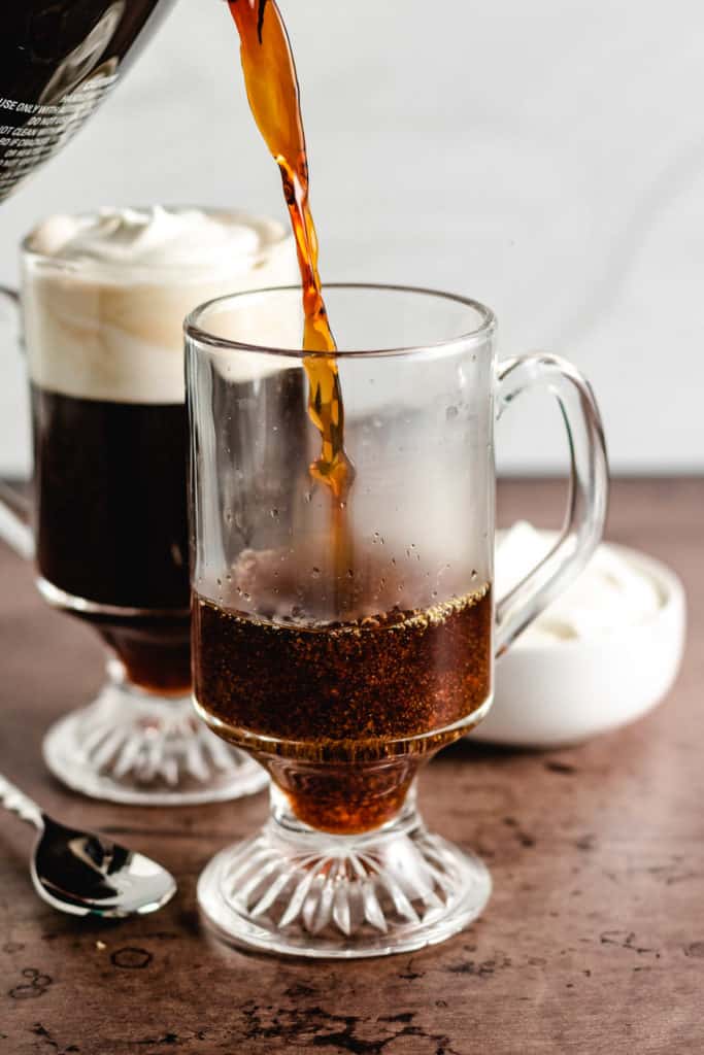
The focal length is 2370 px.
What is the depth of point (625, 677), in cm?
63.6
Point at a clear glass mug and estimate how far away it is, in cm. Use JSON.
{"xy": [360, 602], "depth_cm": 52.8}
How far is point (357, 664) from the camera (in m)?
0.528
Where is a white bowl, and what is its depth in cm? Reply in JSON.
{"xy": [590, 674], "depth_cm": 63.1}
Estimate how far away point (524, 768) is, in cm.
63.9
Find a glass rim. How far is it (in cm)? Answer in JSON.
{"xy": [344, 353], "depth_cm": 51.5}
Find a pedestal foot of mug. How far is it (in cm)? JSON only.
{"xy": [343, 890], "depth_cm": 56.4}
